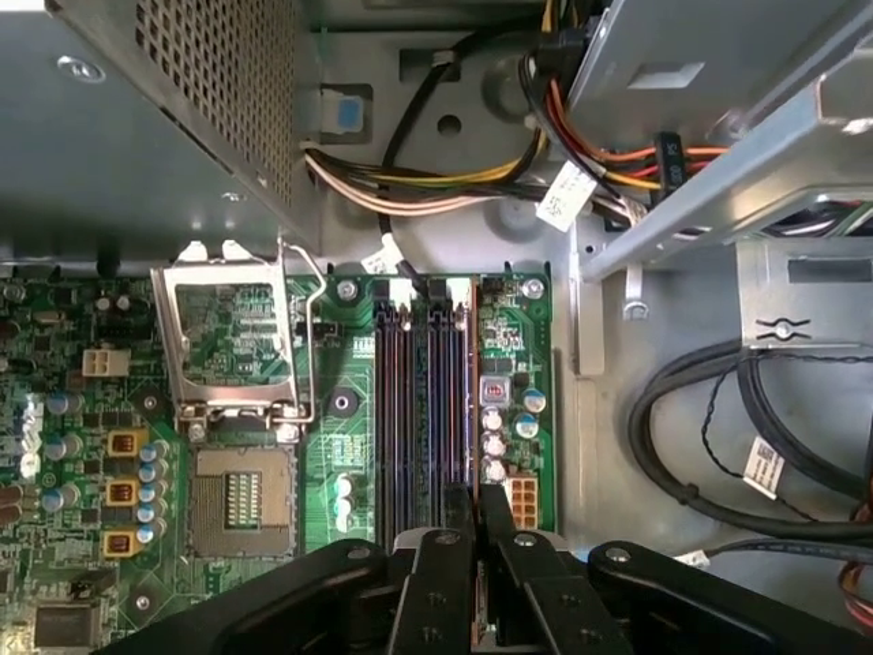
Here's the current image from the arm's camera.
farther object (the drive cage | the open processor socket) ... The open processor socket.
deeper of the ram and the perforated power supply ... The ram.
